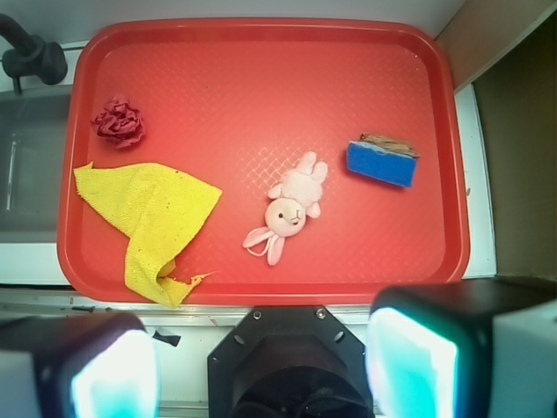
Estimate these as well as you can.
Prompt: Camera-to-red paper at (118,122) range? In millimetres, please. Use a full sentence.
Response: The camera is separated from the red paper at (118,122) by 274mm.

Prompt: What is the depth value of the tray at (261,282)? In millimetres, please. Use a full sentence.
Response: The depth of the tray at (261,282) is 280mm.

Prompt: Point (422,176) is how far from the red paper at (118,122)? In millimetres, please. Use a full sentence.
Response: The distance separating the red paper at (118,122) and point (422,176) is roughly 317mm.

